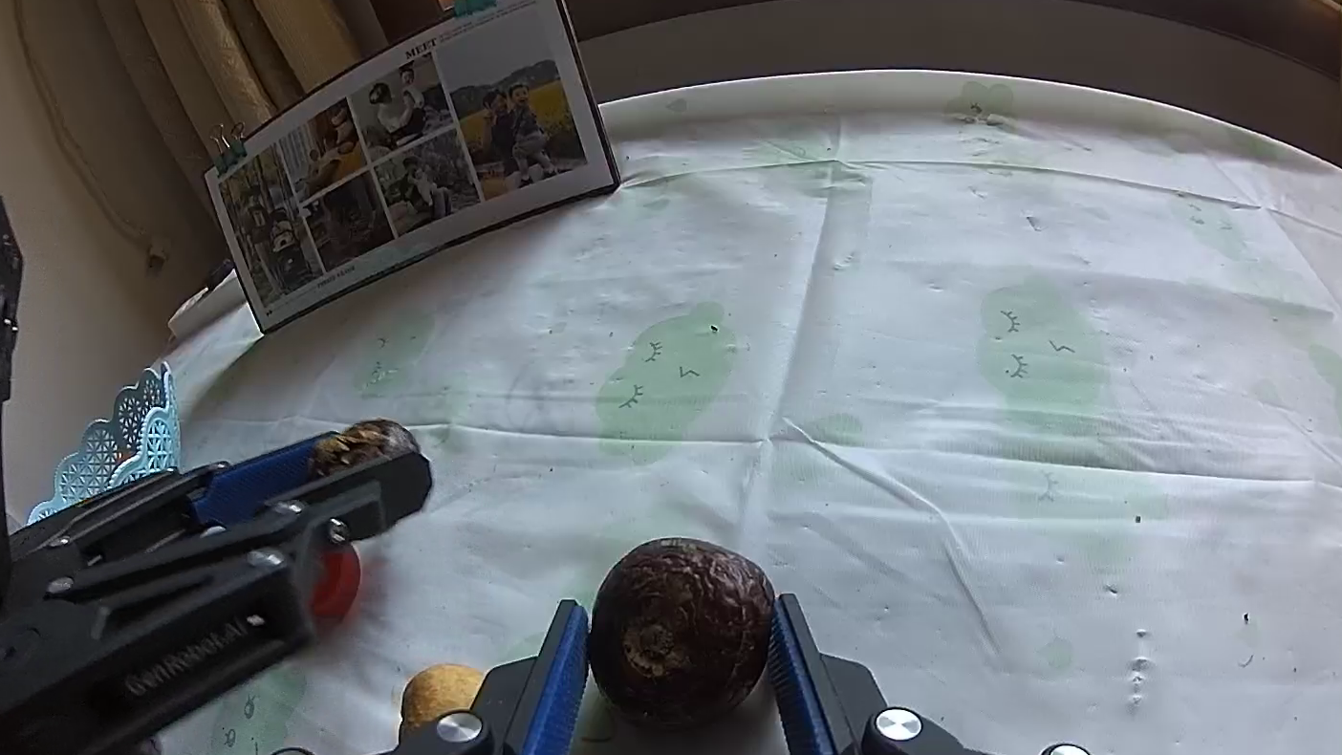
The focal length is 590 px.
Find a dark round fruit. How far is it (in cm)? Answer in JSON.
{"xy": [683, 609], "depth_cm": 10.8}
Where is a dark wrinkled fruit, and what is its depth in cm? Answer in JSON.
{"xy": [381, 436], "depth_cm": 15.7}
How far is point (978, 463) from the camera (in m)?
0.138
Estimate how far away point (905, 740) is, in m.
0.070
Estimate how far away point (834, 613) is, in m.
0.125
